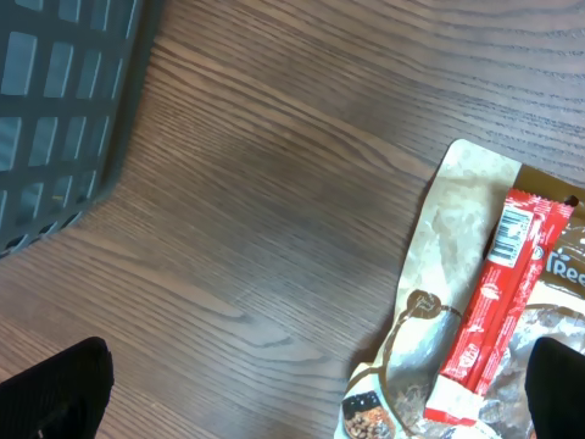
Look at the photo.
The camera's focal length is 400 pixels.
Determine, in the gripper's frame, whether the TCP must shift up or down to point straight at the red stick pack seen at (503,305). down
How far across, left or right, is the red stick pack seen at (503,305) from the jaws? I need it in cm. right by 11 cm
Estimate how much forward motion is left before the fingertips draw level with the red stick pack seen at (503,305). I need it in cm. about 11 cm
